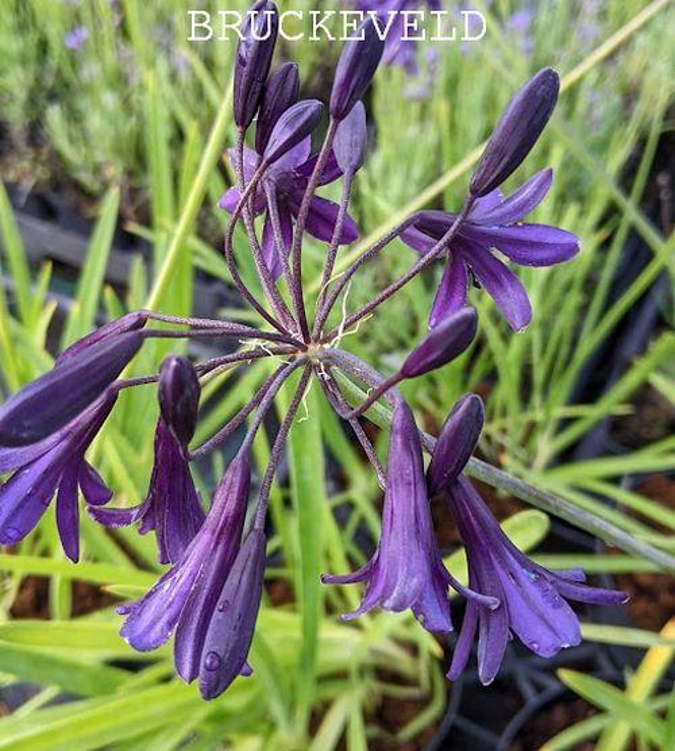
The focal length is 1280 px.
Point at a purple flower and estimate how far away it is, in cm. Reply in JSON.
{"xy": [195, 578], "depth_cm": 22.7}
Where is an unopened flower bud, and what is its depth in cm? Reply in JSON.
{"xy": [516, 131], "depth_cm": 23.5}
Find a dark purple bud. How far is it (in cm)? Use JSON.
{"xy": [234, 619], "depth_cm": 22.0}
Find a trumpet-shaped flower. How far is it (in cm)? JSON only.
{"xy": [482, 246], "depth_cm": 25.9}
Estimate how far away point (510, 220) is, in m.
0.254
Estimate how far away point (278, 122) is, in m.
0.255
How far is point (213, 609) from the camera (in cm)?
22.3
